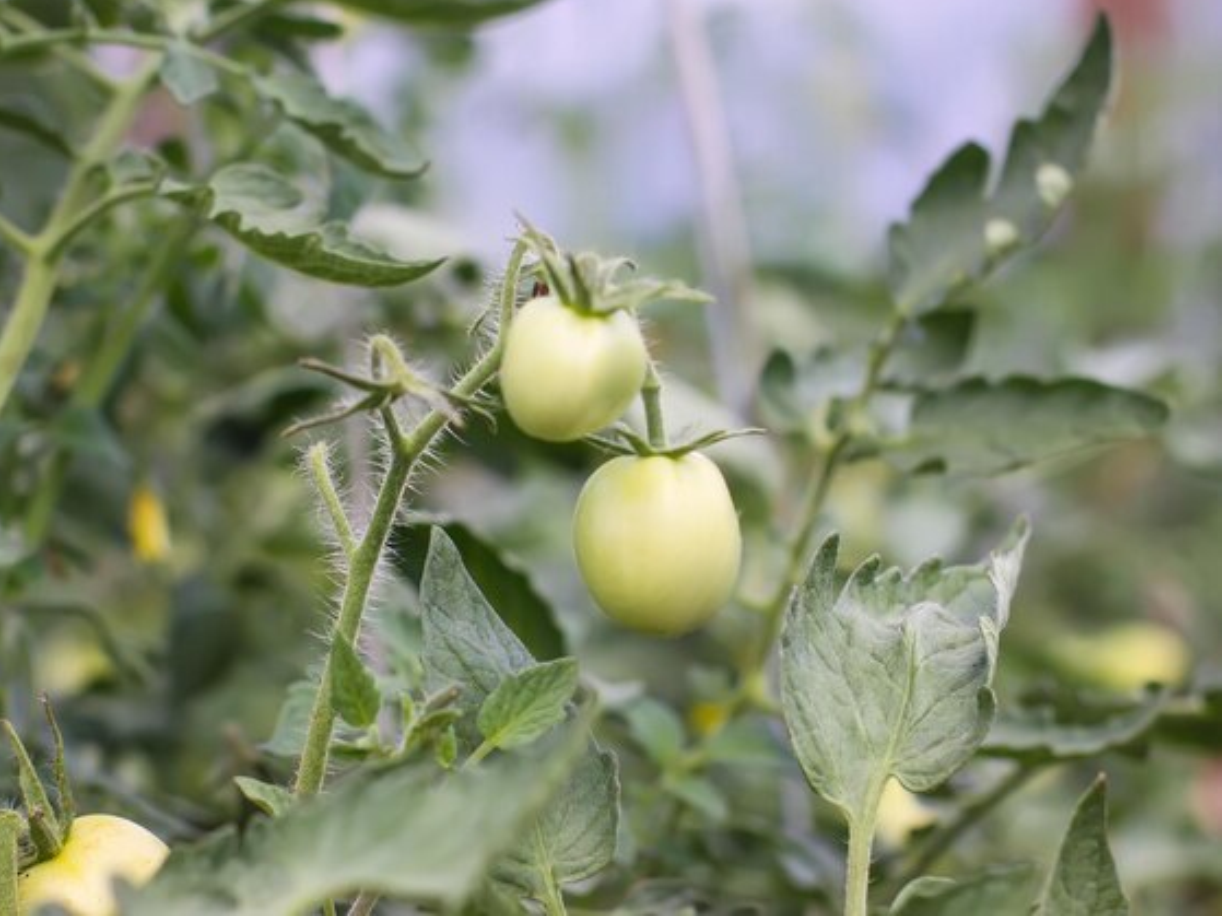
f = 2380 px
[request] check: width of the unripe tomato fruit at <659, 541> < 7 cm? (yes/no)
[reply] yes
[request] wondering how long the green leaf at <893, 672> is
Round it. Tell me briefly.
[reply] Approximately 8 cm.
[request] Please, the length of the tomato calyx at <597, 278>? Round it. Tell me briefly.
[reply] Estimated 4 cm.
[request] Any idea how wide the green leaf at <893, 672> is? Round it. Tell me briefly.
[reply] About 6 cm, judging by the image.
